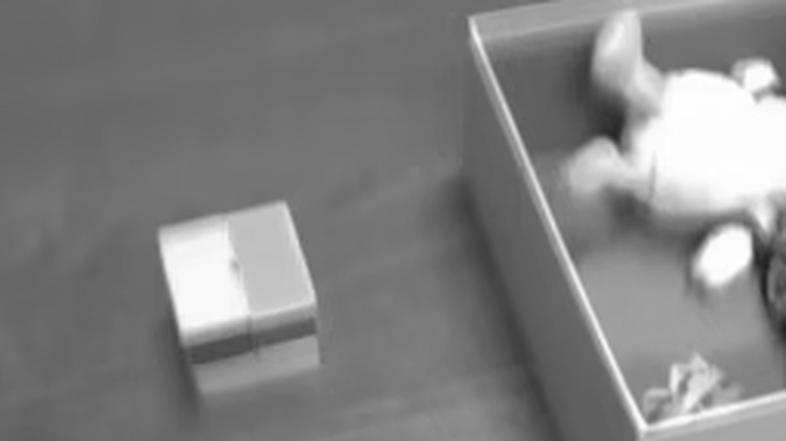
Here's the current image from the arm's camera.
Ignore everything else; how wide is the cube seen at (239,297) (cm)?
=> The cube seen at (239,297) has a width of 5.1 centimeters.
